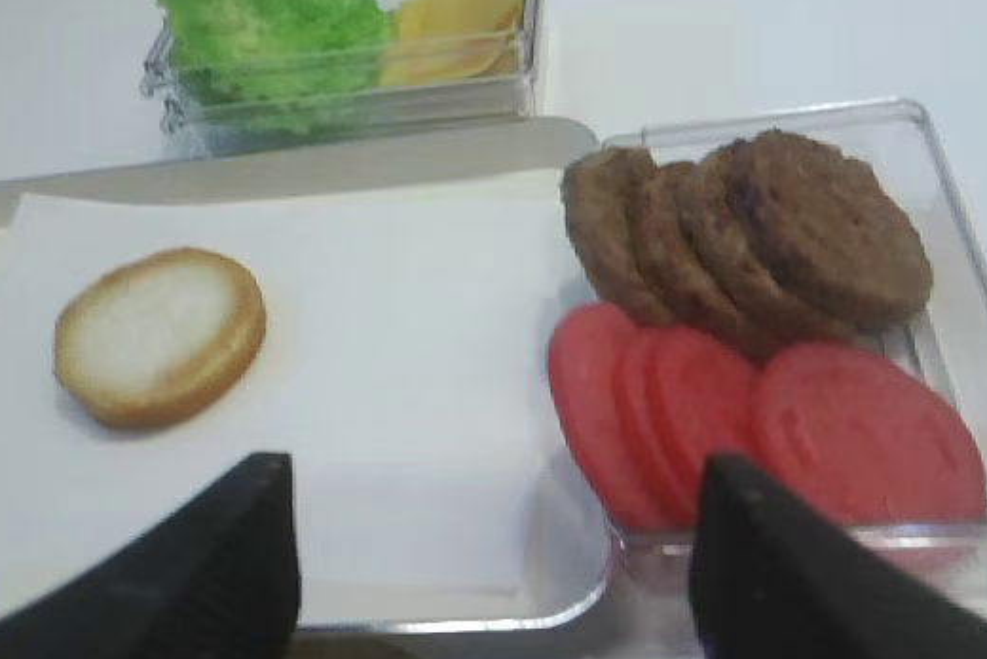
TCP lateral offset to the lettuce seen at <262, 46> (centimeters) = left by 12.5
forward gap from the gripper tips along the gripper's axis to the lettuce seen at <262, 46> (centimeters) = 42.3
